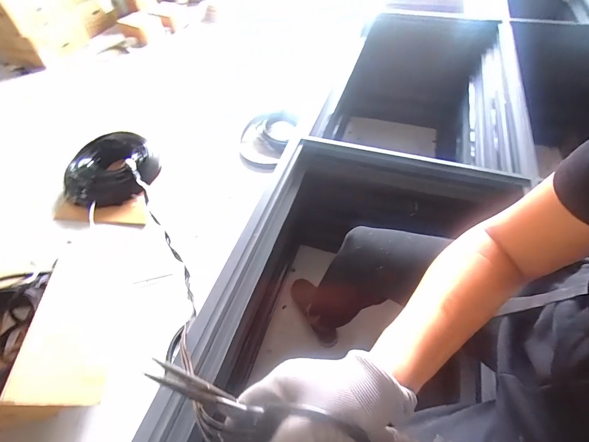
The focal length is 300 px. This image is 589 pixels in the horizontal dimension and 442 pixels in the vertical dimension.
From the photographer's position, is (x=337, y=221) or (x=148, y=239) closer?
(x=337, y=221)

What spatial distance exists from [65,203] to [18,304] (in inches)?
21.69

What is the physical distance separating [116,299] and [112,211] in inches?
18.78

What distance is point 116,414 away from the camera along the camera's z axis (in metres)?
0.956

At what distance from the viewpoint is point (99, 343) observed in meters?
1.009

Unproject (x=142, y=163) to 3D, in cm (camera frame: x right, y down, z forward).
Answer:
(-77.2, -29.0, 149.2)

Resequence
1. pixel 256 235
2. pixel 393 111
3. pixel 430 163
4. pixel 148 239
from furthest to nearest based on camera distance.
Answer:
pixel 393 111 > pixel 148 239 > pixel 430 163 > pixel 256 235

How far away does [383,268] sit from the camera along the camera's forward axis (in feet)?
1.995

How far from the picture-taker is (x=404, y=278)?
59.7 centimetres

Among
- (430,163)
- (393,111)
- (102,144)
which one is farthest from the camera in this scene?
(393,111)

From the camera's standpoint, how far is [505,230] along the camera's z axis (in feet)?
1.020

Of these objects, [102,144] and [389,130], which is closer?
[102,144]

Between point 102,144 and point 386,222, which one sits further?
point 102,144

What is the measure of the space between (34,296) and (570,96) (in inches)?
89.18

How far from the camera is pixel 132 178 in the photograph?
1433mm

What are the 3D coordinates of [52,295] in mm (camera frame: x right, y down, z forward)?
(-848, 260, 1014)

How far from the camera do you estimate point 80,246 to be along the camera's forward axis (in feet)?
4.652

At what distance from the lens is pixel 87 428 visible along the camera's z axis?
91.2 centimetres

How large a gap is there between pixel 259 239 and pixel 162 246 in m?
0.787

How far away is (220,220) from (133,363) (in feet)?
2.211

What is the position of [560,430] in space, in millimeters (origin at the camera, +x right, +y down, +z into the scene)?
(262, 207, 308)

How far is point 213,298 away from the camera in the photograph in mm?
553

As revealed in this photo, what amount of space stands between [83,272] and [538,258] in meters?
1.622
